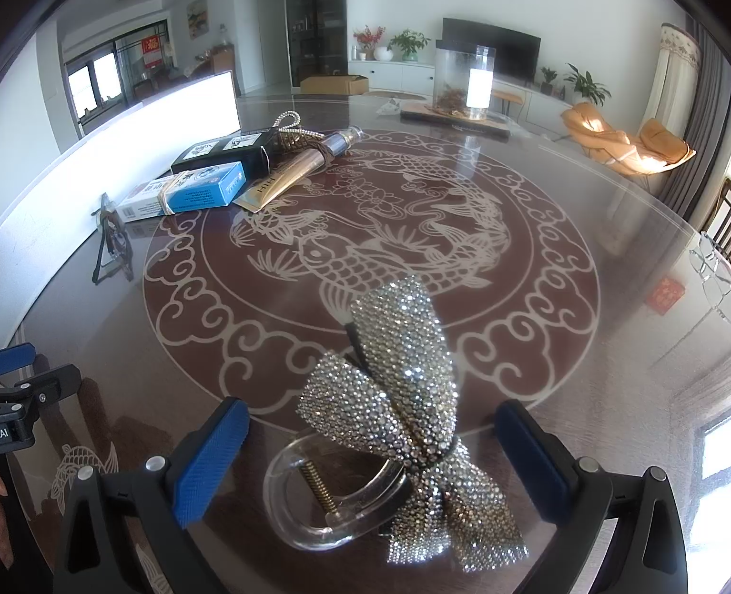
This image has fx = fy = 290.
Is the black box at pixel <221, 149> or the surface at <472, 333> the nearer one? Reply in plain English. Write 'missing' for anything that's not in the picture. Between the black box at pixel <221, 149> and the surface at <472, 333>, the one more in the foreground is the surface at <472, 333>.
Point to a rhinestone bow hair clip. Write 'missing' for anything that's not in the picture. <402, 417>
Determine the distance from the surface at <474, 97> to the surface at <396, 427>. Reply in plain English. The actual distance between the surface at <474, 97> and the surface at <396, 427> is close to 42.6 cm.
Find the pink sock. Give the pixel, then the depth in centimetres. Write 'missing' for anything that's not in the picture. missing
